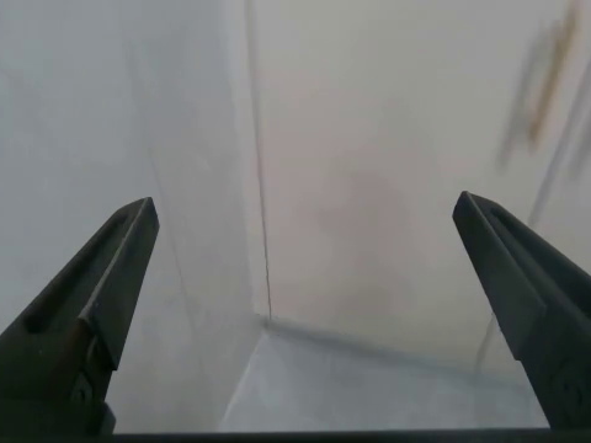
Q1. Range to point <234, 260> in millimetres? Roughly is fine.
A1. 625 millimeters

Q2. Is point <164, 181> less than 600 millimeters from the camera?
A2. Yes

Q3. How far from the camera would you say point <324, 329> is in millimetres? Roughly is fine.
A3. 748 millimeters

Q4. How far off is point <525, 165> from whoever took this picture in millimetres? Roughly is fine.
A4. 502 millimeters

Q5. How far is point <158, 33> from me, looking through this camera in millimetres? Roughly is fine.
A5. 380 millimeters

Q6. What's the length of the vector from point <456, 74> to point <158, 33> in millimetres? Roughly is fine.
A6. 325 millimeters

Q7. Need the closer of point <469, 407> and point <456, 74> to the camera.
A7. Point <456, 74>

